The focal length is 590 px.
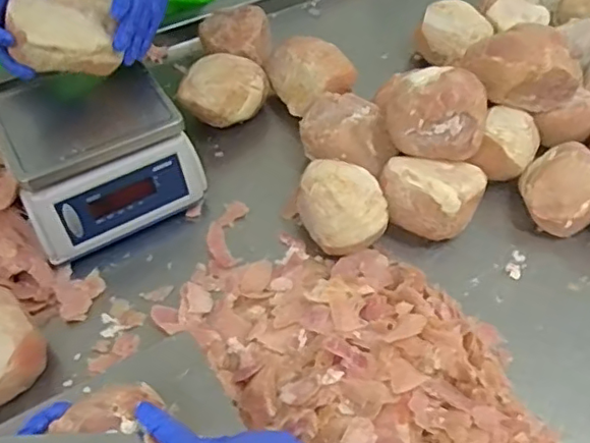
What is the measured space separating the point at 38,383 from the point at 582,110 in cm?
84.0

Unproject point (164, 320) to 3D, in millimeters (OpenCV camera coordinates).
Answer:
(-165, 124, 754)

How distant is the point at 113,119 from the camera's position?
79.9 cm

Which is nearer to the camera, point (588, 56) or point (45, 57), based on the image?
point (45, 57)

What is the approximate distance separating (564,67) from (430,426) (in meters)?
0.543

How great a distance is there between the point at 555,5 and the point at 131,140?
2.900 feet

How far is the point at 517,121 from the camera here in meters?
0.867

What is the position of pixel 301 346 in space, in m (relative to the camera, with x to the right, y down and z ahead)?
(0.008, 0.146, 0.694)

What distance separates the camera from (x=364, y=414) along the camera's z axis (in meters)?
0.609

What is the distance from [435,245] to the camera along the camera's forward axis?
828 mm

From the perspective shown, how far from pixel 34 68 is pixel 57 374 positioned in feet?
1.201

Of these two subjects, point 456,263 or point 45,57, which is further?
point 456,263

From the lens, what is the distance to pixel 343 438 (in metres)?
0.591

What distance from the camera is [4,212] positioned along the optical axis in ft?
2.499

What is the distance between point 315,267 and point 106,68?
37.0cm

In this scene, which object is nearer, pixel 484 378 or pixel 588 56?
pixel 484 378

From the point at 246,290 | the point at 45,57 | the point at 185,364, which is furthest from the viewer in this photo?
the point at 246,290

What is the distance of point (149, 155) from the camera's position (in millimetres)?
764

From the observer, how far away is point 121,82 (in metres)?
0.824

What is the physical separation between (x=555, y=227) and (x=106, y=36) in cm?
64.9

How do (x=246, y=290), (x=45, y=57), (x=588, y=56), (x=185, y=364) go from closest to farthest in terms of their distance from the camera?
(x=185, y=364) < (x=45, y=57) < (x=246, y=290) < (x=588, y=56)

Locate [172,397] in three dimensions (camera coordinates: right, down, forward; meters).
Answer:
(-0.120, 0.173, 0.590)

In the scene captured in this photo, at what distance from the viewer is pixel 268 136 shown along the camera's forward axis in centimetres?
98.3
